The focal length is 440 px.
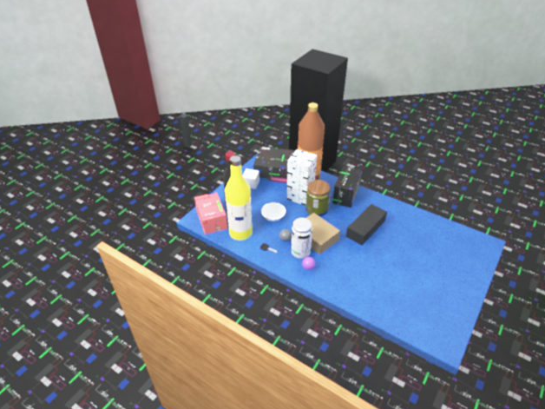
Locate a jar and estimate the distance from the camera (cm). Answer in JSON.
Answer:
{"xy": [318, 197], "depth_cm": 144.2}

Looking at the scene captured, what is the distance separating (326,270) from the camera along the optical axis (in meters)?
1.33

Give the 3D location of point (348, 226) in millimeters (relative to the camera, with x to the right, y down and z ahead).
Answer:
(245, 70, 1408)

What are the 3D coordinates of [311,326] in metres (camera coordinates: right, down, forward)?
(0.203, 0.626, 2.230)

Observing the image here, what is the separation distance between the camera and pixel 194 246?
264.3 centimetres

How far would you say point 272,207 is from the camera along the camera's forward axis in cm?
151.8

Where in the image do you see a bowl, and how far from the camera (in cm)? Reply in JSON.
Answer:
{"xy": [273, 212], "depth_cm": 151.6}

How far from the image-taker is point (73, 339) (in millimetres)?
2181

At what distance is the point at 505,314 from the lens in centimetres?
228.1

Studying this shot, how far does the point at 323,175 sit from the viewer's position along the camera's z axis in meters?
1.67

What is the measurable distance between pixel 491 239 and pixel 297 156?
0.69 metres

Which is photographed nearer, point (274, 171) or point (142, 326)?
point (142, 326)

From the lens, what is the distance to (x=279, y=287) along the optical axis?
7.912ft

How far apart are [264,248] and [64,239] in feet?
5.95

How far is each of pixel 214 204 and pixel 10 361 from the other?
1.46 metres

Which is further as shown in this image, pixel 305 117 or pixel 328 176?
pixel 328 176

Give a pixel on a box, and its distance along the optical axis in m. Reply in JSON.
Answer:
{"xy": [366, 224], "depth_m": 1.412}

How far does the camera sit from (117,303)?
233.8cm

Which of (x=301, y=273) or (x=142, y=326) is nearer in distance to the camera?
(x=301, y=273)

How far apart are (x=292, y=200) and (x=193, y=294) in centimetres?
108.8
